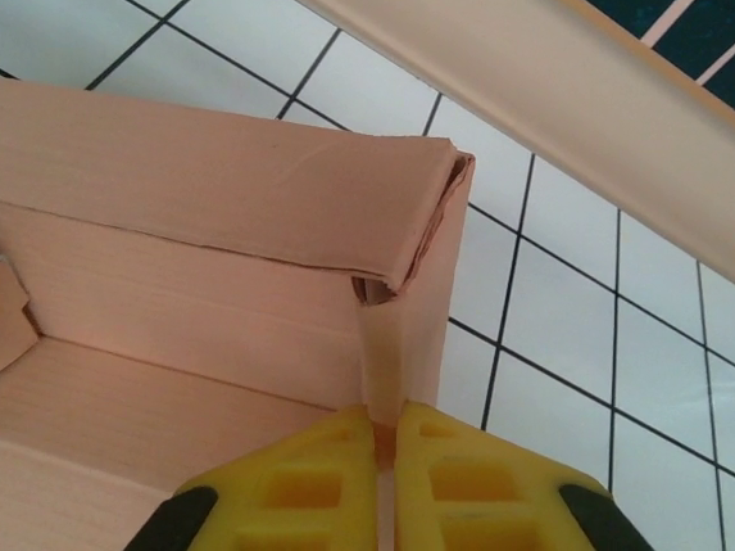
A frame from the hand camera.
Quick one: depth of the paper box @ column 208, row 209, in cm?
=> approx. 9.0 cm
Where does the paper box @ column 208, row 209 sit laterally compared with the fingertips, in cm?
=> left: 3.1 cm
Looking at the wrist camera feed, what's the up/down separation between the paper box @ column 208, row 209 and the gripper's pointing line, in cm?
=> up: 3.8 cm
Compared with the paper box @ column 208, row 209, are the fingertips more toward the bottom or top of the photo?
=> bottom
